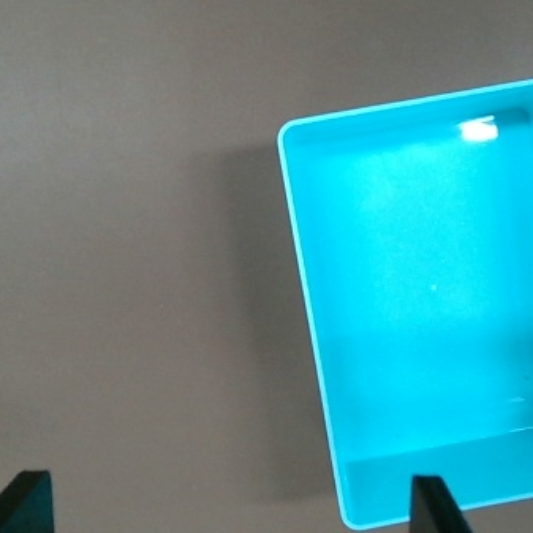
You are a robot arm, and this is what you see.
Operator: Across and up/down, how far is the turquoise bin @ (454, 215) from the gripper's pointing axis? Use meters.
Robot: 0.175 meters to the right and 0.060 meters up
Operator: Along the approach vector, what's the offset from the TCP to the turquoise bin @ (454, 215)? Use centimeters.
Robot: 39.6 centimeters
